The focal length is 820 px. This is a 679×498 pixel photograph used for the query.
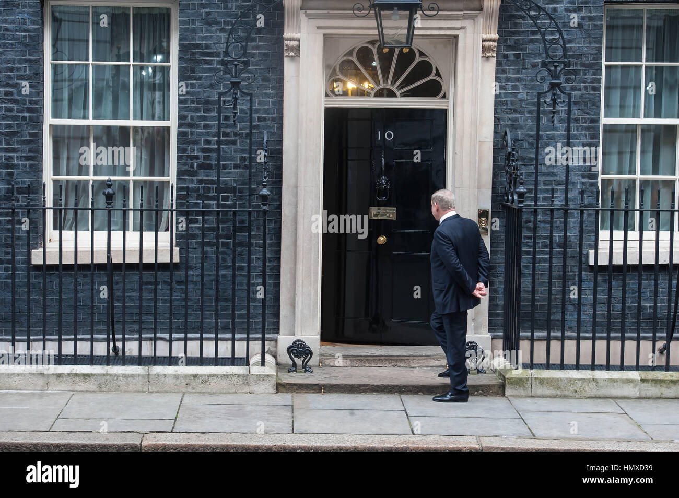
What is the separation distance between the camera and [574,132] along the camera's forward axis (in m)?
8.07

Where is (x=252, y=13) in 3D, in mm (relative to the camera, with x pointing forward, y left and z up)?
(7918, 842, 2278)

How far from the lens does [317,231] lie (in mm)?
7910

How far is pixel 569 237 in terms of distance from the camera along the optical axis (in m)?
8.16

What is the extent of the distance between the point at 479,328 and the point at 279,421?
2561mm

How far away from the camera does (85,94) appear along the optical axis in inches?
321

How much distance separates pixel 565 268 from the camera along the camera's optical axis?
757 centimetres

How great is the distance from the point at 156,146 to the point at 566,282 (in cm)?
432

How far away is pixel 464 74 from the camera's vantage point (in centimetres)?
778

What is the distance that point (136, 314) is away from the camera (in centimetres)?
804

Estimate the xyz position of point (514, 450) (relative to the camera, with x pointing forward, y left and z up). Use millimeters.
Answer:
(5781, -1235, -1427)

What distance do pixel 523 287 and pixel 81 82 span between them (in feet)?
15.9

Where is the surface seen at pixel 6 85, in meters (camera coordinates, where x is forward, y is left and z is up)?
(7.86, 3.21, 1.57)

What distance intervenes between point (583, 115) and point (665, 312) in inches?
85.2

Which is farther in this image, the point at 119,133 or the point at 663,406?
the point at 119,133

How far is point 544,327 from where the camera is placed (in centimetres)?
813

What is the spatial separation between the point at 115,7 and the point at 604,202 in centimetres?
530

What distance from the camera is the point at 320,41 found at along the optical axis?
7.81 metres

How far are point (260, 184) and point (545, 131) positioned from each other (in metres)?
2.84
